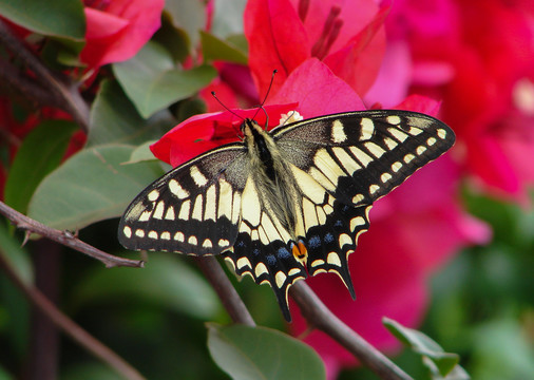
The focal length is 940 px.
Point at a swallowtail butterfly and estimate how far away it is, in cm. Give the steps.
Pixel: (286, 195)
Endpoints: (125, 246), (454, 138)
Span in the image = sqrt((454 - 125)^2 + (246 - 138)^2) = 346 px
Actual span: about 7.5 cm
Distance = focal length * actual span / span in the image = 940 * 7.5 / 346 = 20.4 cm
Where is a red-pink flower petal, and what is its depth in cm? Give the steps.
Pixel: (211, 132)
Endpoints: (152, 152), (296, 103)
Span in the image = sqrt((296 - 152)^2 + (152 - 103)^2) = 152 px
Actual span: about 3.0 cm
Distance = focal length * actual span / span in the image = 940 * 3.0 / 152 = 18.6 cm
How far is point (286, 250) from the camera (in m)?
0.206
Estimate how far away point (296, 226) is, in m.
0.214
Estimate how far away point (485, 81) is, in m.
0.282
